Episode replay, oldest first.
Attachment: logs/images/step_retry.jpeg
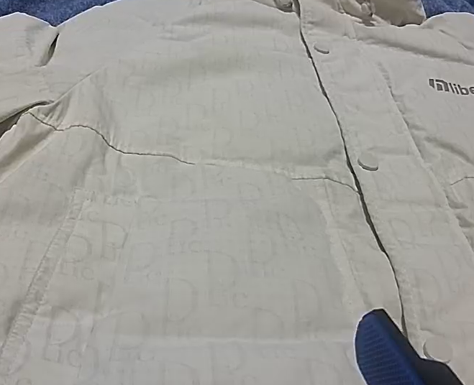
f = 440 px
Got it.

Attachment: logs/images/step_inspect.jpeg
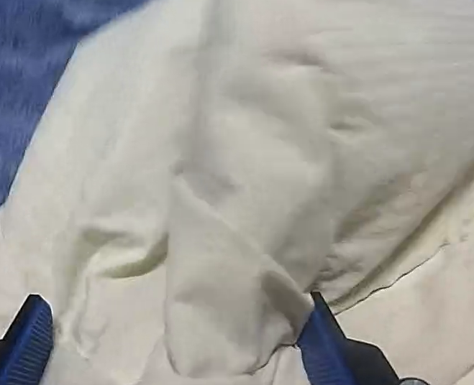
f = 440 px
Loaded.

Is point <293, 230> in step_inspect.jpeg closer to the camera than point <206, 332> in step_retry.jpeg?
yep
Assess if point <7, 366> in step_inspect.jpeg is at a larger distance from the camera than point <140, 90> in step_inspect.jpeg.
nope
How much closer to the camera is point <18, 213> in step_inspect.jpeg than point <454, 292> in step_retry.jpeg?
79 mm
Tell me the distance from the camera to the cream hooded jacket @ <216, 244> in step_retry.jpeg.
217 mm
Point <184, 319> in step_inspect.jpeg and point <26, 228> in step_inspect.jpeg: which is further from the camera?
point <26, 228> in step_inspect.jpeg
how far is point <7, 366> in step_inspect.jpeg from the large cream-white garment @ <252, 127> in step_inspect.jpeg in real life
80 mm
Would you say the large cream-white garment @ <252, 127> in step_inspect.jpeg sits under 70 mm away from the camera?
nope
